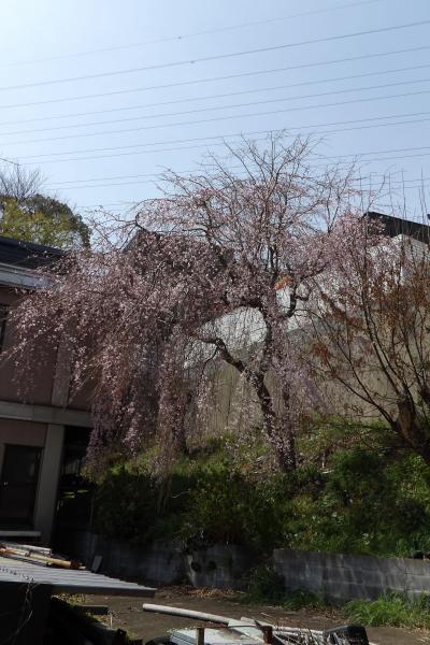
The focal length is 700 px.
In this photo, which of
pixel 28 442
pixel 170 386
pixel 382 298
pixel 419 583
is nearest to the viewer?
pixel 419 583

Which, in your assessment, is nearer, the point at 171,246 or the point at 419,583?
the point at 419,583

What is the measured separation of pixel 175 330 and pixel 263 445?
2.86m

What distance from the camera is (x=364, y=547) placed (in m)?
9.18

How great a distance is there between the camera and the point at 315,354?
10852mm

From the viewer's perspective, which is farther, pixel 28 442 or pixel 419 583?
pixel 28 442

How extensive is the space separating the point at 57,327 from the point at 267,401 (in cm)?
500

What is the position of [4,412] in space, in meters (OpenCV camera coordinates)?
(-4.30, 1.84, 14.30)

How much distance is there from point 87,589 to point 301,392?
6.41 metres

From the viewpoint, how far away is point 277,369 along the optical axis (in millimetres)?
10883

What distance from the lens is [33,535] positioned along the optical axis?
1436cm

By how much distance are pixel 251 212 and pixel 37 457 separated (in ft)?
23.2

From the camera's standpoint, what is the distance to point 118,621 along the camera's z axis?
27.7 ft

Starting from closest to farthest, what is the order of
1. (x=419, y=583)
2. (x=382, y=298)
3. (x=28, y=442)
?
(x=419, y=583), (x=382, y=298), (x=28, y=442)

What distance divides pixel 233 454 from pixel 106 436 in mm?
3154

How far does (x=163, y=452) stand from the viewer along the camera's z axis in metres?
12.2

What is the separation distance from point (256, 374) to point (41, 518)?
630cm

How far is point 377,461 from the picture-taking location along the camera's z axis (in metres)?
10.7

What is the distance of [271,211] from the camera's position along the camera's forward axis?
12.2 m

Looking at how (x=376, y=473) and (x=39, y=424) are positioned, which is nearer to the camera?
(x=376, y=473)

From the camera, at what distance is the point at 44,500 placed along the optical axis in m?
14.7

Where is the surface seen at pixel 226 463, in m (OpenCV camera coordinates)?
(0.20, 2.55, 12.61)

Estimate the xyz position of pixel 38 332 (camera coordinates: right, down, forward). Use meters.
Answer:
(-3.60, 0.21, 14.22)
